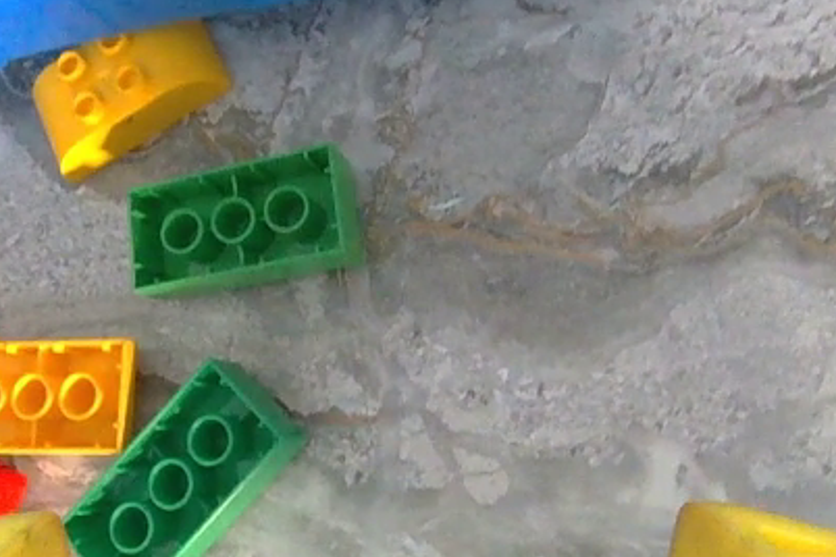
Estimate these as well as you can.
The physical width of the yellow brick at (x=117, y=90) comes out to 33 millimetres.
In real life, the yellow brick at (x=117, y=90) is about 61 millimetres long.
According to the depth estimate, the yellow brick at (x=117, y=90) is 247 millimetres from the camera.
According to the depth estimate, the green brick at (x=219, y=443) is 222 millimetres from the camera.
